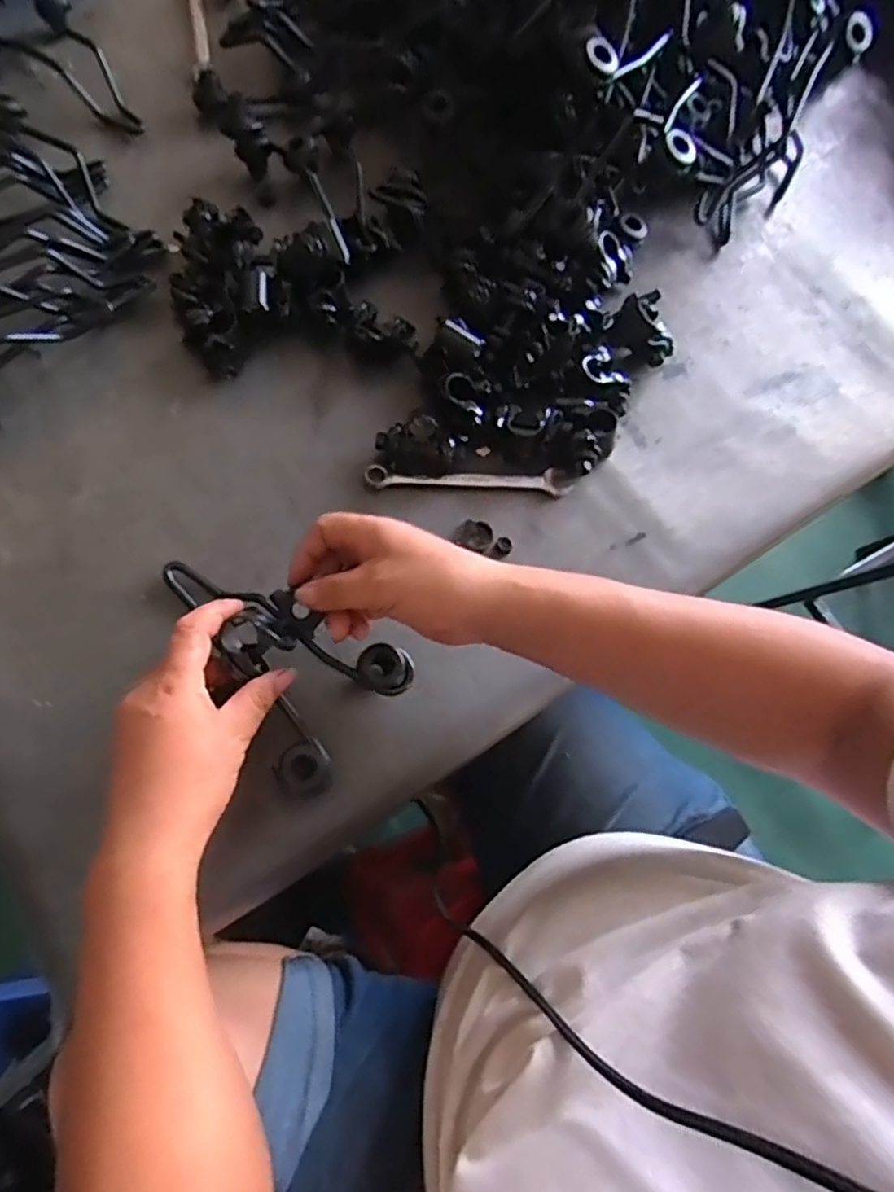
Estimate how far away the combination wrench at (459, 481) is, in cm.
53.0
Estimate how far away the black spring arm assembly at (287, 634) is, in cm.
45.1
